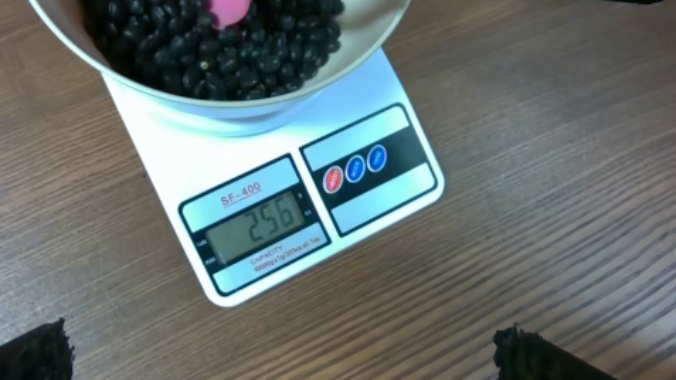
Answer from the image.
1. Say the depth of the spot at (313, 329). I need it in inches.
approximately 10.6 in
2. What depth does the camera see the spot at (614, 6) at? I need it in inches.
approximately 13.7 in
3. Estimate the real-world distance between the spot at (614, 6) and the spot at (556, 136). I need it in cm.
approximately 11.3 cm
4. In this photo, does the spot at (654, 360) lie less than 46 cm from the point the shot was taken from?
yes
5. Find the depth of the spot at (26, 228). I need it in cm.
approximately 23.9 cm
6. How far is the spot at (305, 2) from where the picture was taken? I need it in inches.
approximately 9.5 in
